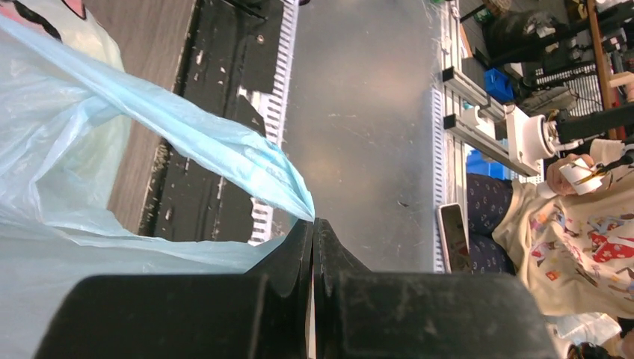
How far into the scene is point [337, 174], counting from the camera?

47.0 centimeters.

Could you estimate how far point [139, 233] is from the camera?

30.3 centimeters.

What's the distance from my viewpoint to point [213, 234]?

34.4 centimeters.

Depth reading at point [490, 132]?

81.5 centimeters.

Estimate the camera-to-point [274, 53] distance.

43.2 centimeters.

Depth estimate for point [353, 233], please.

47.2 centimeters.

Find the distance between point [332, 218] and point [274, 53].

23.7 centimeters.

